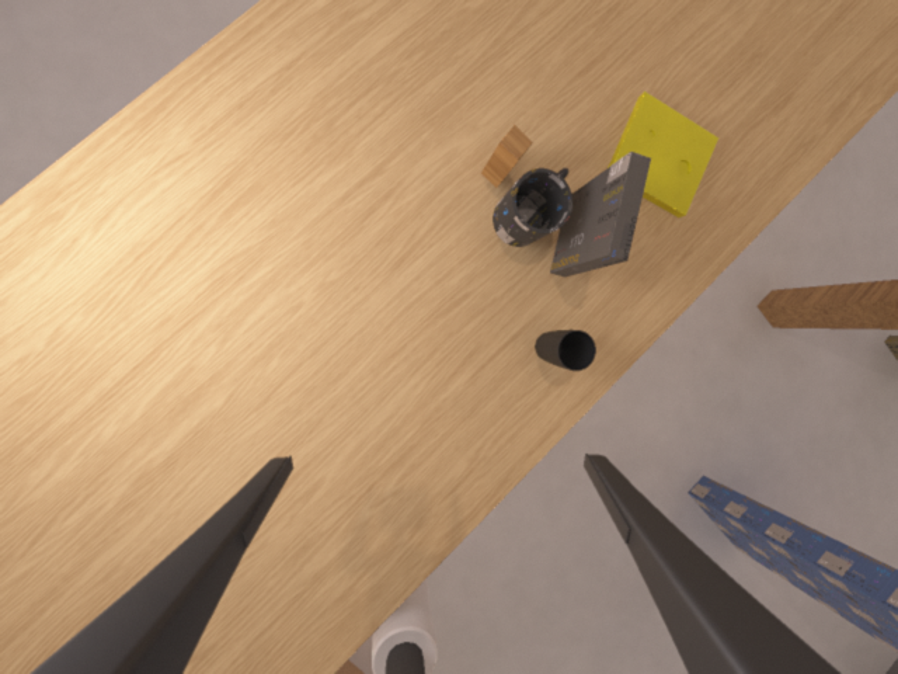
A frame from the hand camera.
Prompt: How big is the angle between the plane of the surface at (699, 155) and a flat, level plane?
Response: 0 deg

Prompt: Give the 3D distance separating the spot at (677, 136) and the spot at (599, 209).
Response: 24.5 cm

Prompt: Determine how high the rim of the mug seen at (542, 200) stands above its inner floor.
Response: 7.9 cm

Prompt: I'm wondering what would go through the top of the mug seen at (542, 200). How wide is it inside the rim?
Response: 6.8 cm

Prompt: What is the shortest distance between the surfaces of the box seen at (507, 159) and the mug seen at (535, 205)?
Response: 1.6 cm

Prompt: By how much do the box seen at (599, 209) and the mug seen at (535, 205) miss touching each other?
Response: 2.5 cm

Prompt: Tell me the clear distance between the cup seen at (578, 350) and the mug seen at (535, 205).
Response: 12.3 cm

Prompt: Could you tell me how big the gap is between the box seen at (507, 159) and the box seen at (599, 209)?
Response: 9.3 cm

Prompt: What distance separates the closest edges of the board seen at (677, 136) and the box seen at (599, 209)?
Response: 5.3 cm

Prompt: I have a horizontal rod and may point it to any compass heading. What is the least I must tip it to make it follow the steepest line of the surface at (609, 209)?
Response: 90 deg

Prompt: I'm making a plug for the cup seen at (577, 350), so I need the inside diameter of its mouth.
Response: 4.9 cm

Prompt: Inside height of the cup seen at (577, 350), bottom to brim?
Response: 7.9 cm

